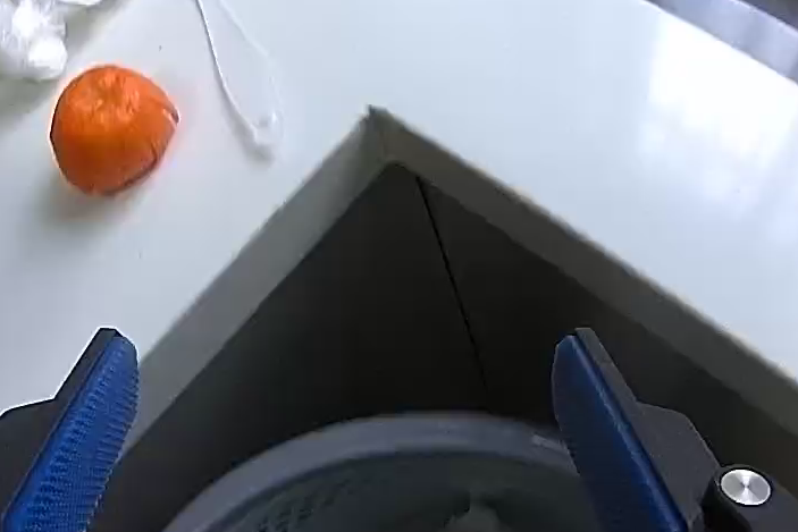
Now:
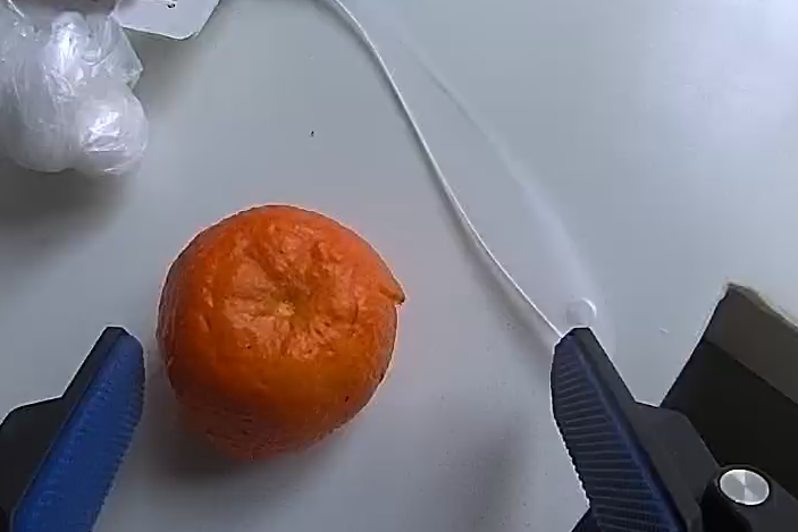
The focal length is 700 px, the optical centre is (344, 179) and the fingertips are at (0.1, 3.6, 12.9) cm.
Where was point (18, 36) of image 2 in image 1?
[2, 7]
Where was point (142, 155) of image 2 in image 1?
[63, 69]
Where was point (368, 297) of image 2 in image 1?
[140, 99]
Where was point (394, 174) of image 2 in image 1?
[196, 66]
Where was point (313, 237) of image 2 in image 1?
[120, 73]
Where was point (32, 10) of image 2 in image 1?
out of view
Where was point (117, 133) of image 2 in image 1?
[49, 57]
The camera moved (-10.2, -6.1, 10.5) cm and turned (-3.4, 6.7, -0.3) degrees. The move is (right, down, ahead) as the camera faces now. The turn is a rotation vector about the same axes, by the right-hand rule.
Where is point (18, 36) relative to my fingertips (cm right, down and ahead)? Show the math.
Match in image 1: (2, 7)
Lens distortion: too large to triangulate
Estimated depth ≈ 14.9 cm
Right of the camera ≈ -7.6 cm
Down from the camera ≈ -3.4 cm
From the fingertips = (right, down, depth) - fingertips = (-7.6, -3.4, 14.9) - (0.1, 3.6, 12.9) = (-7.7, -7.0, 2.0) cm
Is that point where the fingertips would close? no
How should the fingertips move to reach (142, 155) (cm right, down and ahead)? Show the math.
Match in image 1: (63, 69)
Lens distortion: too large to triangulate
Estimated depth ≈ 16.8 cm
Right of the camera ≈ -5.0 cm
Down from the camera ≈ -0.6 cm
From the fingertips = (right, down, depth) - fingertips = (-5.0, -0.6, 16.8) - (0.1, 3.6, 12.9) = (-5.1, -4.2, 3.9) cm
Is that point where the fingertips would close? no
